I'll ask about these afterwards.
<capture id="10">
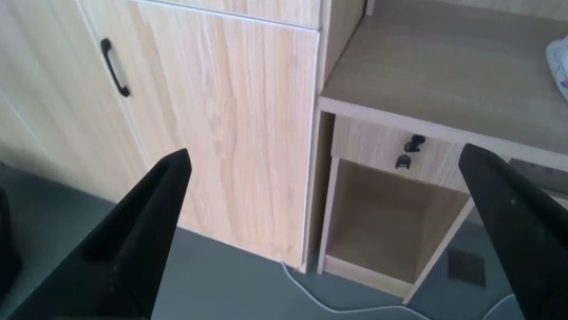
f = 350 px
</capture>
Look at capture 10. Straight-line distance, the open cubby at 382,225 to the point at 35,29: 991 mm.
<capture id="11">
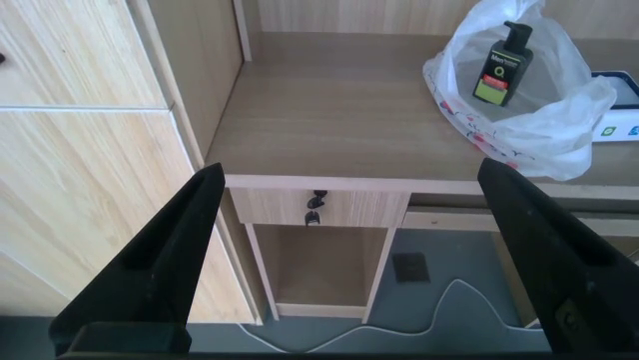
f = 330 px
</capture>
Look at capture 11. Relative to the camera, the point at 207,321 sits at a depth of 931 mm.
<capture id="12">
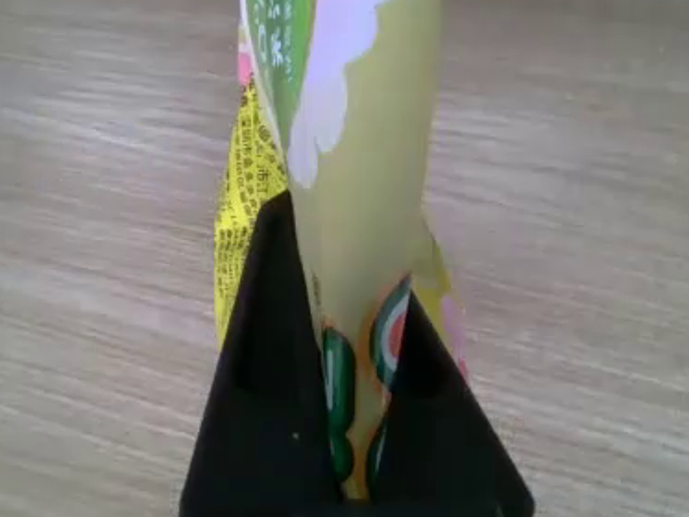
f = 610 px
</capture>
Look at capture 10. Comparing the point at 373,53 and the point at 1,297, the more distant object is the point at 1,297.
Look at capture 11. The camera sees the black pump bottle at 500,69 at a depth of 541 mm.
